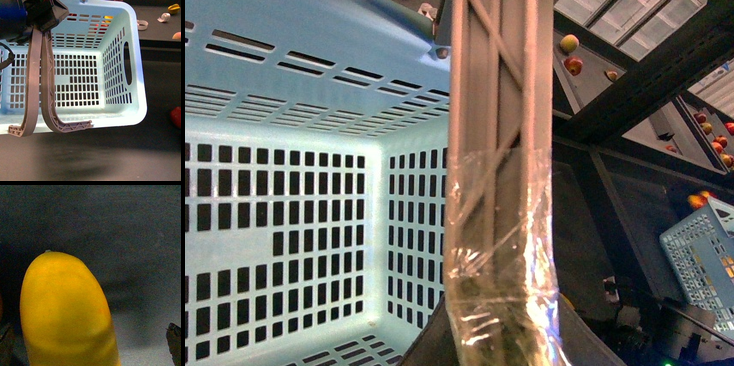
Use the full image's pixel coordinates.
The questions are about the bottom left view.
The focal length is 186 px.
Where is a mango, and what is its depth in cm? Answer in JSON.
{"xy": [62, 307], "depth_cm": 9.5}
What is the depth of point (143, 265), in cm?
14.8
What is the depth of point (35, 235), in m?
0.153
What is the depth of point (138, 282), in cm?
14.8
